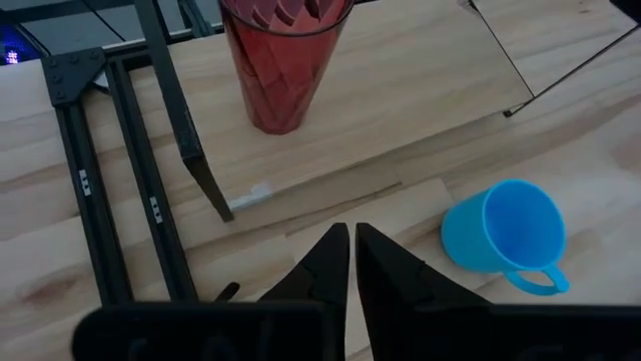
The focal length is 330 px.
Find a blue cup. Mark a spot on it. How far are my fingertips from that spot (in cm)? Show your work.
Where the fingertips would meet: at (353, 240), depth ≈ 11.0 cm
Blue cup: at (504, 229), depth ≈ 36.7 cm
Ahead = object depth − fingertip depth = 36.7 − 11.0 = 25.7 cm
Right of the fingertips ≈ 19.6 cm
Down from the fingertips ≈ 3.2 cm
Distance = √(ahead² + right² + down²) = √(25.7² + 19.6² + 3.2²) = 32.5 cm
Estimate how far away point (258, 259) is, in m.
0.343
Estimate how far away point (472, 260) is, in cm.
33.0
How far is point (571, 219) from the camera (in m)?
0.420
